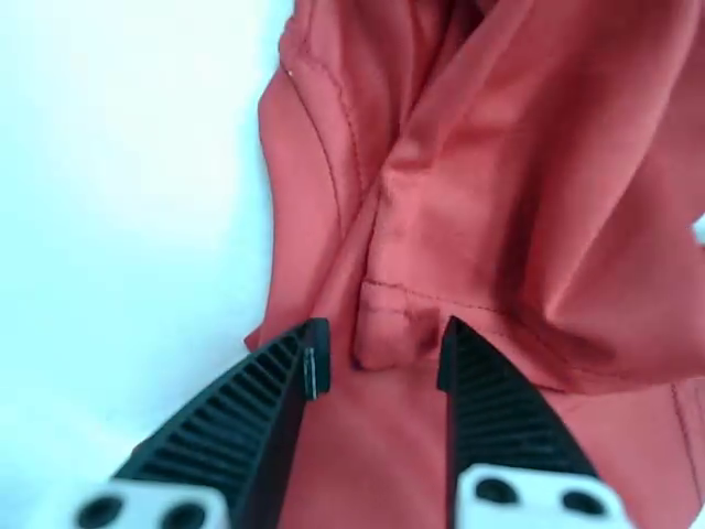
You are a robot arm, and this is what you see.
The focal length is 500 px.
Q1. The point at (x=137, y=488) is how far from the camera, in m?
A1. Roughly 0.074 m

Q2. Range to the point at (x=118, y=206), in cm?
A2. Roughly 14.6 cm

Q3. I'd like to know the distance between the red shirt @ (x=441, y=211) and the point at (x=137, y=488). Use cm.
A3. Roughly 10.7 cm

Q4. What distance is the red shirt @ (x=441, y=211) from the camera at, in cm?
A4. Roughly 14.8 cm

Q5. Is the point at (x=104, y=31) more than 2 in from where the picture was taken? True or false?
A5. True

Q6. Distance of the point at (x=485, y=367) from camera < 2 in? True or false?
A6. False

